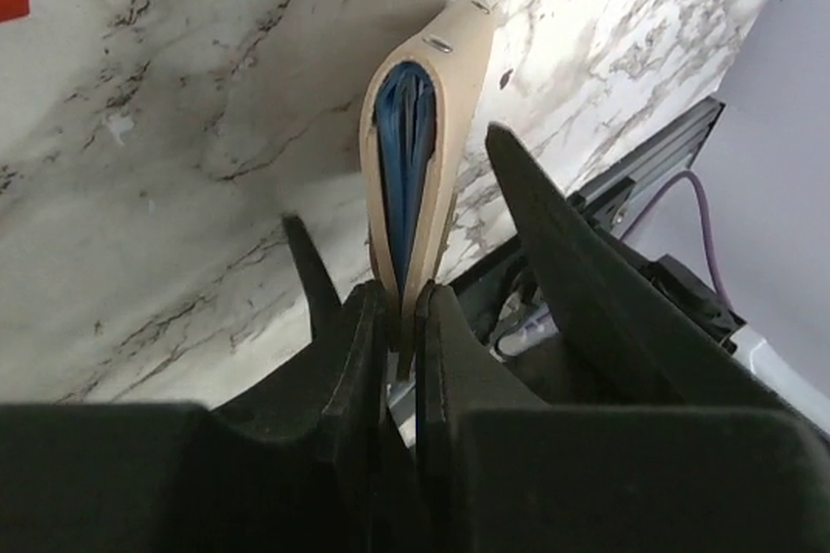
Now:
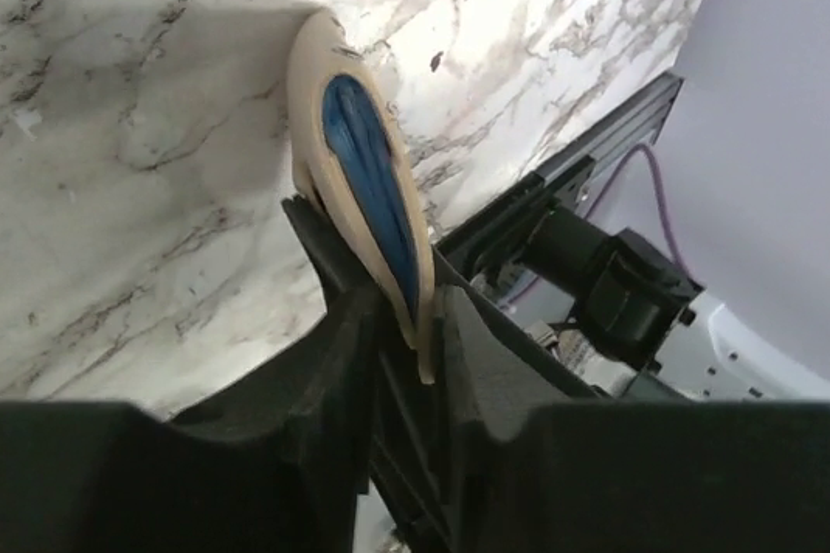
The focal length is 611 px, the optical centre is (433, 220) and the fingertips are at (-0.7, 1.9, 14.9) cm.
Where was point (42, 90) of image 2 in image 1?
[137, 96]
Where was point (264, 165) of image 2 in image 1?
[333, 179]
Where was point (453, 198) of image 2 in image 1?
[501, 215]
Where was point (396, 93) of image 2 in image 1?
[464, 110]
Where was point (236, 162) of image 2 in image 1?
[308, 174]
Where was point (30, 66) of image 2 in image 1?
[129, 70]
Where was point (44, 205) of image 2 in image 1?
[123, 213]
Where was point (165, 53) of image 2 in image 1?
[257, 61]
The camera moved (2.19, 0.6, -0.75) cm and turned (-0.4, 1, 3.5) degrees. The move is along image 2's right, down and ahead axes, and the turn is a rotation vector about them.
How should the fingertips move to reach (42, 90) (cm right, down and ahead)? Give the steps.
In image 1: (137, 96)
Lens distortion: small
Corrected for the turn = (137, 96) rotated by (0.4, -1, -3.5) degrees = (116, 109)
Disparity in x = 116 - 42 = 74 px
Pixels from centre = 116 - 433 = -317 px
Depth = (focal length × move right - pixels from centre × move ahead) / disparity = (611 × 2.19 - (-317) × (-0.75)) / 74 = (1338.09 - 237.75) / 74 = 1100.34 / 74 = 14.9 cm
Right of the camera ≈ -9.7 cm
Down from the camera ≈ -3.2 cm
From the fingertips = (right, down, depth) - fingertips = (-9.7, -3.2, 14.9) - (-0.7, 1.9, 14.9) = (-9.0, -5.1, 0.0) cm
Between the fingers? no
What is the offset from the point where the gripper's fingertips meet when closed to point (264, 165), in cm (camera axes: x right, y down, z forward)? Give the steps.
In image 1: (333, 179)
Lens distortion: small
Corrected for the turn = (333, 179) rotated by (0.4, -1, -3.5) degrees = (320, 181)
Disparity in x = 320 - 264 = 56 px
Pixels from centre = 320 - 433 = -113 px
Depth = (focal length × move right - pixels from centre × move ahead) / disparity = (611 × 2.19 - (-113) × (-0.75)) / 56 = (1338.09 - 84.75) / 56 = 1253.34 / 56 = 22.4 cm
Right of the camera = (x - centre x) × depth / focal length = (264 - 433) × 22.4 / 611 = -6.2 cm
Down from the camera = (y - centre y) × depth / focal length = (165 - 220) × 22.4 / 611 = -2.0 cm
From the fingertips = (right, down, depth) - fingertips = (-6.2, -2.0, 22.4) - (-0.7, 1.9, 14.9) = (-5.5, -3.9, 7.5) cm
Between the fingers? no
